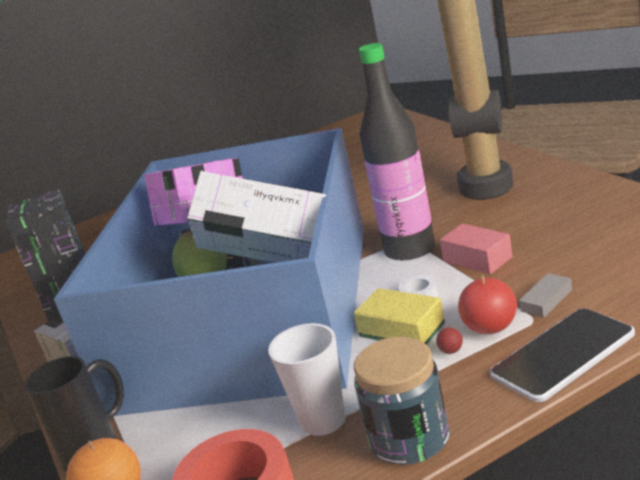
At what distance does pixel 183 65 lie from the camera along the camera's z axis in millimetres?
1599

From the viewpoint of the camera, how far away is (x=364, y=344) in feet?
3.343

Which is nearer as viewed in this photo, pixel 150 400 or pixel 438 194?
pixel 150 400

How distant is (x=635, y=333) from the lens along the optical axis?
3.036 feet

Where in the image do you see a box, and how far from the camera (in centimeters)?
[253,218], 100.2 centimeters

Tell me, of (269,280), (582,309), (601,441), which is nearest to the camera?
(269,280)

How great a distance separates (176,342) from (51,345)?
20.7 cm

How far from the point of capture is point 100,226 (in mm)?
1559

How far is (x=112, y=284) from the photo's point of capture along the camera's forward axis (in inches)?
41.89

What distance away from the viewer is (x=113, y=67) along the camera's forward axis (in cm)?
153.8

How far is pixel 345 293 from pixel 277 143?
12.09 inches

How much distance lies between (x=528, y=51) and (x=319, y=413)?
351.1 centimetres

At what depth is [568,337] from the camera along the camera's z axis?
3.058 feet

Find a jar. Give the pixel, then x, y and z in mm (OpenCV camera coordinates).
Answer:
(401, 400), at (76, 151, 779)

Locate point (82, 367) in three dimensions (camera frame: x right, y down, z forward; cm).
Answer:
(-25.7, 13.8, 90.0)

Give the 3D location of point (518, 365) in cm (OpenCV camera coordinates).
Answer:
(21.7, 13.7, 90.8)

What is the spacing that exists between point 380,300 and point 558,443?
0.994 metres

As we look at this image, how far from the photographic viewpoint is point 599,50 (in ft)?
12.760

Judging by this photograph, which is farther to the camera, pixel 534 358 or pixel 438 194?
pixel 438 194
